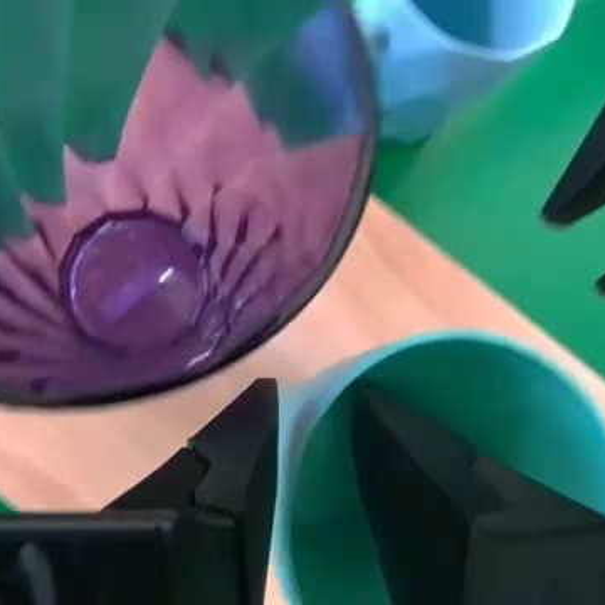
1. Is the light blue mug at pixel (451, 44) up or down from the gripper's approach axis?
Up
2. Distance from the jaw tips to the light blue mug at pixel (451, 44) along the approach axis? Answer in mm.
About 145 mm
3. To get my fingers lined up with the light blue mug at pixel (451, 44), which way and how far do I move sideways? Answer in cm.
6.4 cm to the right
